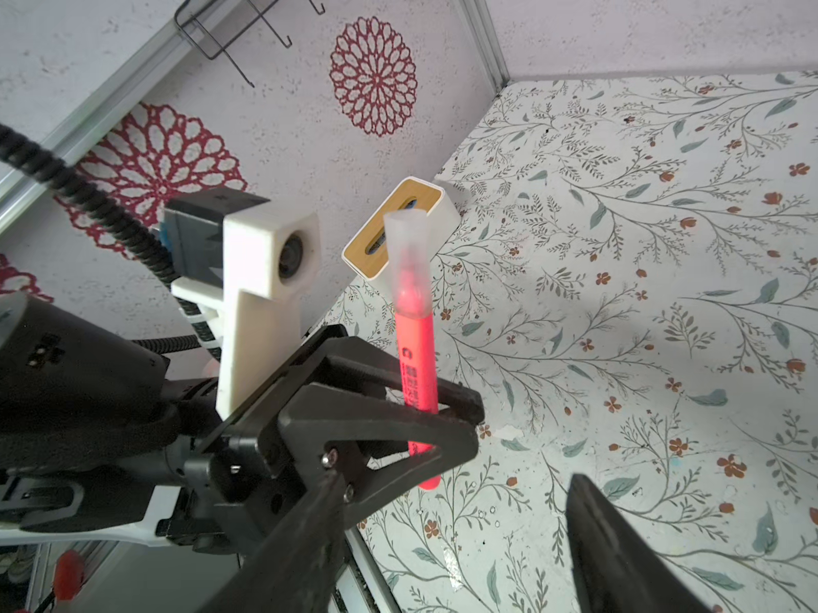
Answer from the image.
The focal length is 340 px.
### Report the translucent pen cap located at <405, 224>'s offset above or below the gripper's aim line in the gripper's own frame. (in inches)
Up: 2.2 in.

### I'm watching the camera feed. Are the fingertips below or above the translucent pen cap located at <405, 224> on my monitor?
Below.

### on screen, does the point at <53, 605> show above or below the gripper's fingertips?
Below.

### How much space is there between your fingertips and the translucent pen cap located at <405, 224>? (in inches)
3.1 in.

